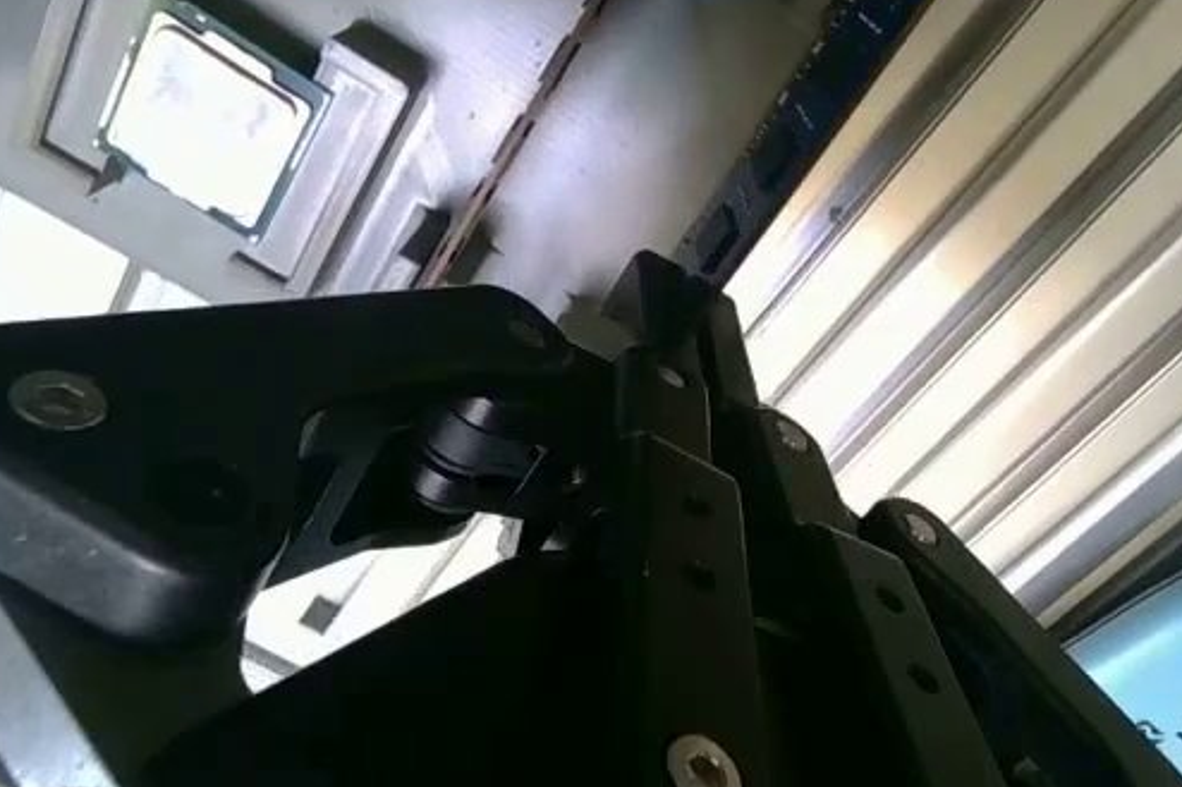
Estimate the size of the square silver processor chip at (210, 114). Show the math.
Actual size ≈ 3.6 cm
Edge pixels: (124, 69), (295, 160)
Size in pixels = √((295 − 124)² + (160 − 69)²) = 194 px
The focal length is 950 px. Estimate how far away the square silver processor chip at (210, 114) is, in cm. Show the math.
Depth = focal length × actual size ÷ size in pixels = 950 × 3.6 ÷ 194 = 17.6 cm
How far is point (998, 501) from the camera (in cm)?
23.2
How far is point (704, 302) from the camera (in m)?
0.148
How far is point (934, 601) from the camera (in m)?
0.104
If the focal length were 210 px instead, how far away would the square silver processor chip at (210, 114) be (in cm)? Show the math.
Depth = focal length × actual size ÷ size in pixels = 210 × 3.6 ÷ 194 = 3.9 cm
